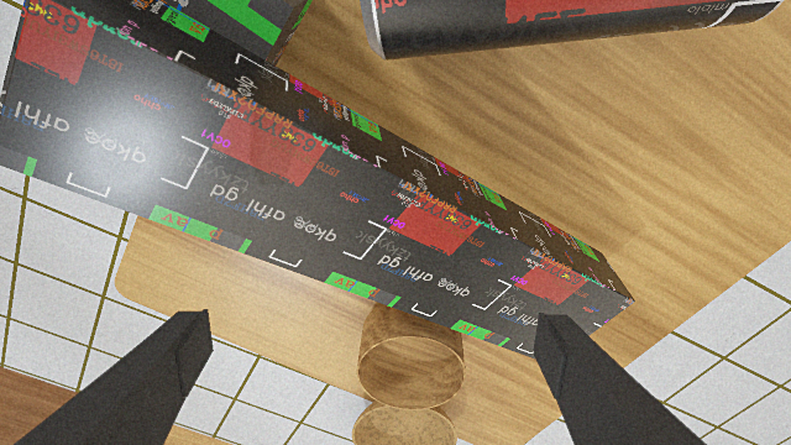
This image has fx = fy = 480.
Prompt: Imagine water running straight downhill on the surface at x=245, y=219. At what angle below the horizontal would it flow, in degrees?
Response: 13 degrees

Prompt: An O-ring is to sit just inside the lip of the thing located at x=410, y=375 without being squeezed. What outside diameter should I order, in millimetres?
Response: 59 millimetres

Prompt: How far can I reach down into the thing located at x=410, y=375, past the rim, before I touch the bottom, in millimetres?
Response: 24 millimetres

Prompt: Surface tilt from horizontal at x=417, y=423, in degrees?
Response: 0 degrees

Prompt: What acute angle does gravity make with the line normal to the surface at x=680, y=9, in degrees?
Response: 38 degrees

